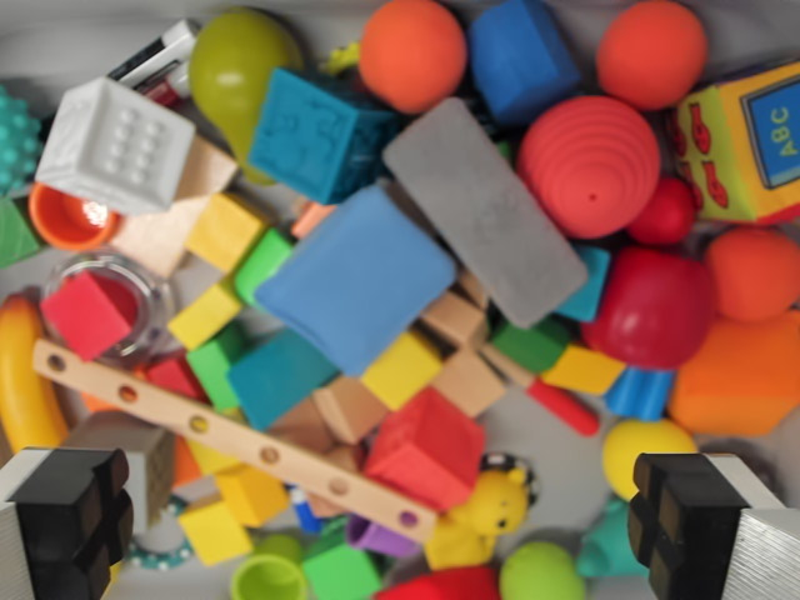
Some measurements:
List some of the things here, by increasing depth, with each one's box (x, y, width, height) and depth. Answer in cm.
1. orange ball: [360, 0, 108, 114], 33.0 cm
2. colorful alphabet block: [249, 69, 151, 135], 33.3 cm
3. white textured cube: [36, 78, 159, 137], 33.4 cm
4. colorful alphabet block: [469, 0, 112, 126], 33.8 cm
5. gray rectangular block: [384, 99, 204, 229], 34.3 cm
6. colorful alphabet block: [668, 61, 132, 163], 34.8 cm
7. orange ball: [596, 0, 113, 111], 35.0 cm
8. colorful alphabet block: [256, 186, 199, 190], 35.6 cm
9. orange ball: [705, 228, 95, 94], 39.0 cm
10. colorful alphabet block: [185, 192, 84, 82], 39.5 cm
11. red cube: [365, 388, 120, 123], 39.7 cm
12. colorful alphabet block: [168, 280, 74, 70], 40.0 cm
13. colorful alphabet block: [234, 229, 58, 77], 40.0 cm
14. red cube: [41, 270, 98, 91], 40.2 cm
15. colorful alphabet block: [361, 332, 81, 78], 40.4 cm
16. colorful alphabet block: [186, 321, 62, 90], 40.6 cm
17. colorful alphabet block: [228, 329, 110, 101], 40.8 cm
18. wooden strip with holes: [34, 340, 402, 202], 41.1 cm
19. yellow toy banana: [0, 295, 68, 157], 41.7 cm
20. colorful alphabet block: [178, 495, 76, 71], 46.9 cm

